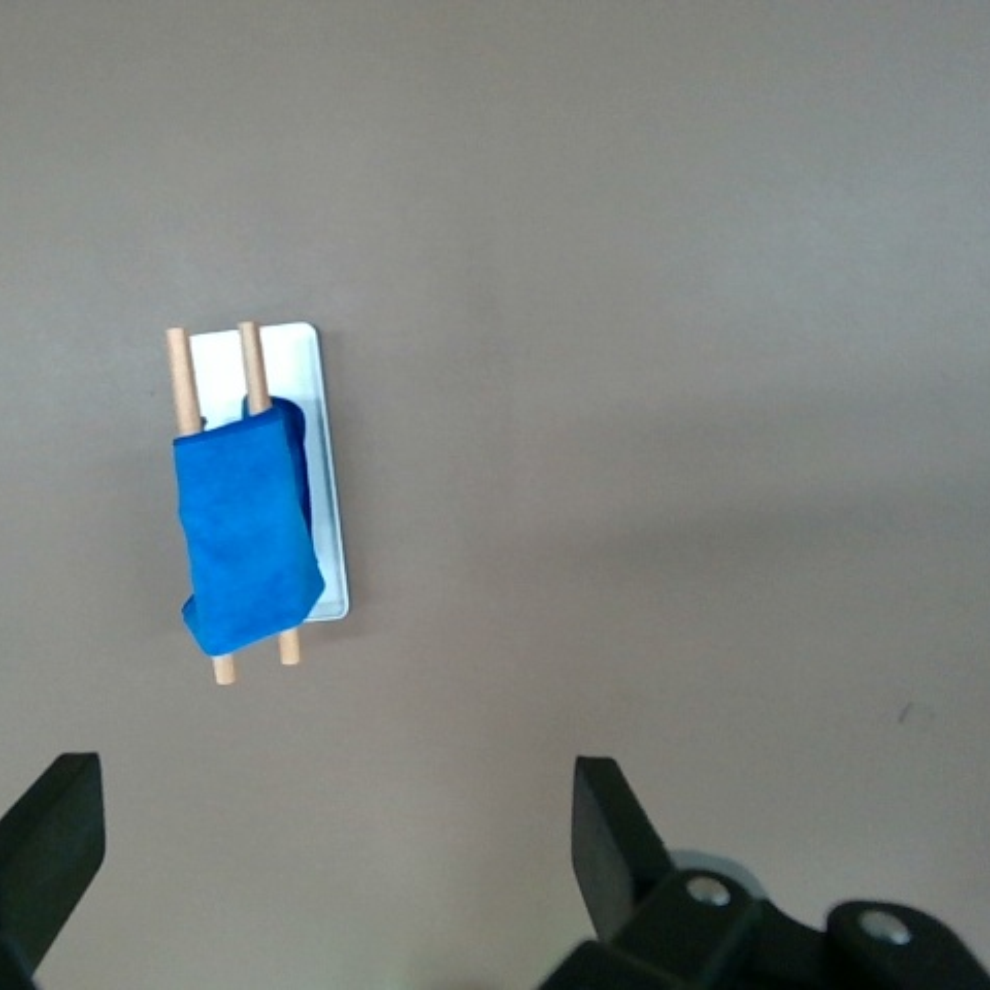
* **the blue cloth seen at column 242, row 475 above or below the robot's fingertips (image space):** Above.
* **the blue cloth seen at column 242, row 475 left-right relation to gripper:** Left.
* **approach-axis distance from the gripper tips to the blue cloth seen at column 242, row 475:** 372 mm.
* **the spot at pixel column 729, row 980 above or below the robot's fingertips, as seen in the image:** Below.
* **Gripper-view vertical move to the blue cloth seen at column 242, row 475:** Up.
